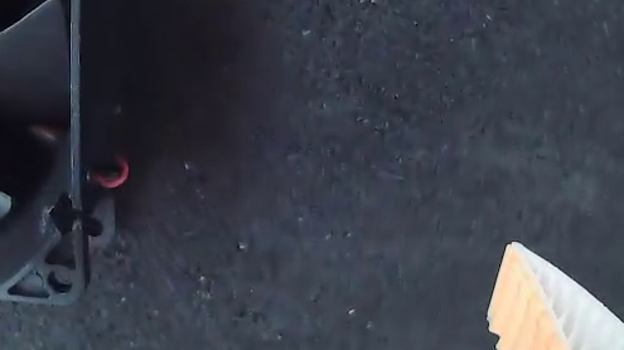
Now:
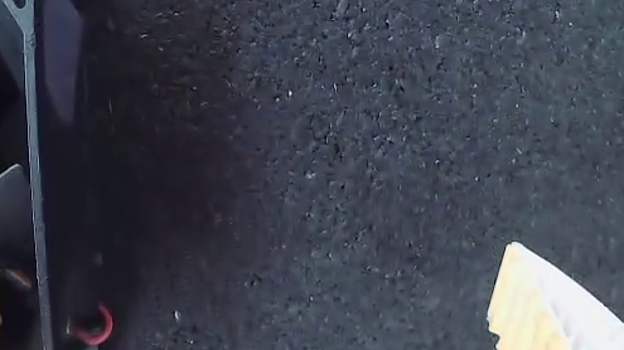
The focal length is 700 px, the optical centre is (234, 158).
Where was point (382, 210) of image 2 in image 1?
[370, 65]
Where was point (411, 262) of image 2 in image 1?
[398, 114]
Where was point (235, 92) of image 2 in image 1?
out of view
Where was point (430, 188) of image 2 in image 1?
[411, 46]
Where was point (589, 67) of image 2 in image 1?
out of view
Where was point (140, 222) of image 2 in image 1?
[155, 76]
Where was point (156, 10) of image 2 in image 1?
out of view
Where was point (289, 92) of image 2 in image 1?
out of view
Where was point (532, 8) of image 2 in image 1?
out of view
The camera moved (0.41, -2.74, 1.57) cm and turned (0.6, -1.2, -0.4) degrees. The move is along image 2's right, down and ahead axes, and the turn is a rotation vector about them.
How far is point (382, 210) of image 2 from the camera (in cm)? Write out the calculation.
Match in image 1: (370, 65)
Lens distortion: small
Corrected for the turn = (370, 65) rotated by (-0.6, 1.2, 0.4) degrees = (386, 73)
Shift in y = 73 - 210 = -137 px
Pixels from centre = 73 - 158 = -85 px
Depth = (focal length * move down - pixels from centre * move ahead) / shift = (700 * (-2.74) - (-85) * 1.57) / (-137) = (-1918 - (-133.45)) / (-137) = -1784.55 / (-137) = 13.0 cm
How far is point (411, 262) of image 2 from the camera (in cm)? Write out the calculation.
Match in image 1: (398, 114)
Lens distortion: too large to triangulate
Estimated depth ≈ 12.7 cm
